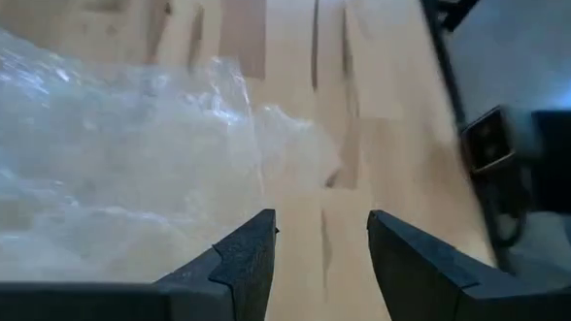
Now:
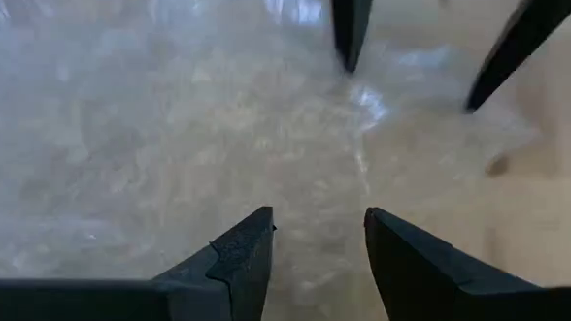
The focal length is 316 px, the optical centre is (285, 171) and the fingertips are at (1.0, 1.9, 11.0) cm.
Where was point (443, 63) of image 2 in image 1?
[309, 128]
